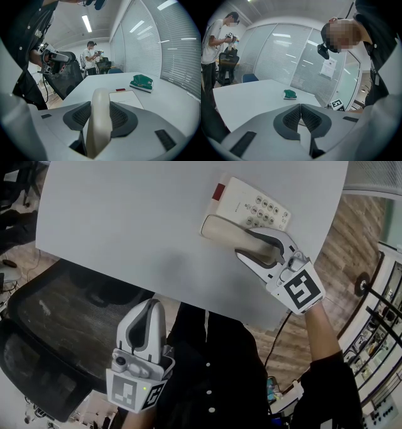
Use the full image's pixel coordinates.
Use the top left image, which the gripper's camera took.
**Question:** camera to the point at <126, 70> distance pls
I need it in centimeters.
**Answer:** 132.1 cm

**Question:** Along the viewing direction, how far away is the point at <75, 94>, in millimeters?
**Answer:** 311 mm

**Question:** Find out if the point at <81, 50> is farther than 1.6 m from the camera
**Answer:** yes

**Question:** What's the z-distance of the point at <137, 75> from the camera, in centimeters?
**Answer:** 30.7 cm

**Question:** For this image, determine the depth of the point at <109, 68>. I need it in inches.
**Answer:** 68.1 in

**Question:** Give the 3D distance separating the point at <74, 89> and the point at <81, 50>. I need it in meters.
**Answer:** 3.906 m

